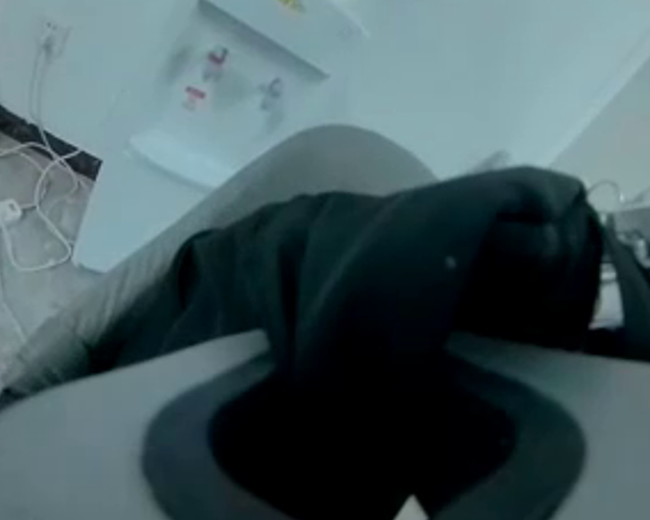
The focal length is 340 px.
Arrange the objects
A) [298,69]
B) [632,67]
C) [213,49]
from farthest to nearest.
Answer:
[632,67]
[298,69]
[213,49]

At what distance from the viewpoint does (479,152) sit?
1.046 meters

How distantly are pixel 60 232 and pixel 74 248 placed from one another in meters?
0.091

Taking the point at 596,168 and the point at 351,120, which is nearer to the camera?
the point at 351,120

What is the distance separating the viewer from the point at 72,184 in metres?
0.859

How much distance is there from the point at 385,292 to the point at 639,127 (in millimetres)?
1733

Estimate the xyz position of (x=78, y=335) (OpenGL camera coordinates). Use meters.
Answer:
(-0.156, -0.057, -0.205)

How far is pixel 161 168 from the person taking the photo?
609 millimetres

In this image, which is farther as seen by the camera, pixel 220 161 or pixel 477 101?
pixel 477 101

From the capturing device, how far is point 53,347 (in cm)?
19.0

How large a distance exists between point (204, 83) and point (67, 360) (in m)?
0.475

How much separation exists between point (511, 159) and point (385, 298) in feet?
4.028

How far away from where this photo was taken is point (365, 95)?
0.828m

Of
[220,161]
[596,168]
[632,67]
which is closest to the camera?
[220,161]

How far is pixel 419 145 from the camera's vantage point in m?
0.988

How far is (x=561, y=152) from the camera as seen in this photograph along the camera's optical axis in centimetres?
111.0

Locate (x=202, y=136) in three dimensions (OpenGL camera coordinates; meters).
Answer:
(-0.232, 0.221, -0.594)

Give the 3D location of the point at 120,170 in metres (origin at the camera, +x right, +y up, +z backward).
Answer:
(-0.404, 0.155, -0.609)

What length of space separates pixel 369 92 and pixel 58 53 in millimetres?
820

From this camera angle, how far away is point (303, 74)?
0.512m

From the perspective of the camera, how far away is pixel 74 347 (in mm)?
201

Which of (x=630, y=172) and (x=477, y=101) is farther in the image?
(x=630, y=172)

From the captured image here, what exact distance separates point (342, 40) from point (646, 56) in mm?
1244
